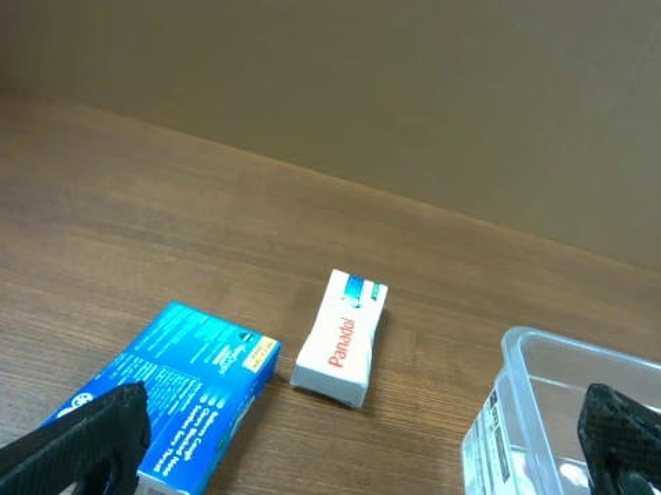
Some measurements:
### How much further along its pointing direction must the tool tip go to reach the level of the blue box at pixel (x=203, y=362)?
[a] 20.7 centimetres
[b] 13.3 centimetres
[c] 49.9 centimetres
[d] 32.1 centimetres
b

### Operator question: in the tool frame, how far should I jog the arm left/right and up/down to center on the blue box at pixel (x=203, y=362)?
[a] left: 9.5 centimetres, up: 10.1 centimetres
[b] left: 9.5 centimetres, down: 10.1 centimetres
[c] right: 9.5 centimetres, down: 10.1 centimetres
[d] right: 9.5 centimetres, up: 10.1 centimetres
b

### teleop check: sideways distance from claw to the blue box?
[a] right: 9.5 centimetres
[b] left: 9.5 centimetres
b

